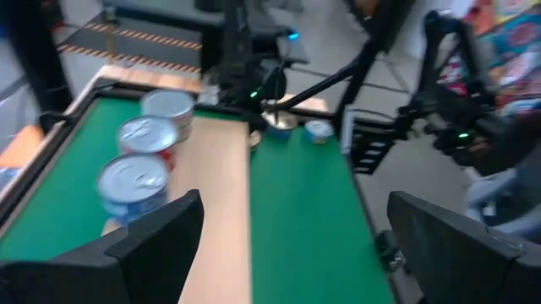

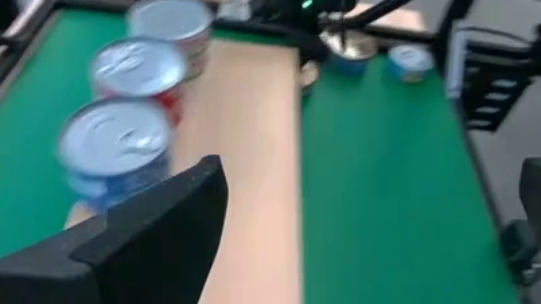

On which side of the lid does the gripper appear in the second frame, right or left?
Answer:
right
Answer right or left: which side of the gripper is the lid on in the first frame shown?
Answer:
left
